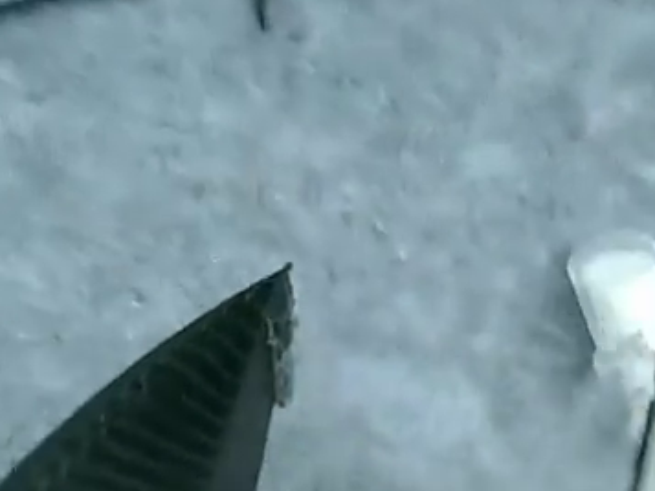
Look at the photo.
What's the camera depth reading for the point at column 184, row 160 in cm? It's 16.6 cm away.
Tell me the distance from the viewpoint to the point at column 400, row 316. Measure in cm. The camera is 18.0 cm from the point at column 400, row 316.
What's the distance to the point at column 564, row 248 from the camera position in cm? The depth is 16.8 cm.
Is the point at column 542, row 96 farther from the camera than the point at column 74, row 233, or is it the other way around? The point at column 74, row 233 lies farther out.
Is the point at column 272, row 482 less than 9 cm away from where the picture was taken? No.
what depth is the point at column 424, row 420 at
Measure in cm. Estimated at 19.3 cm.
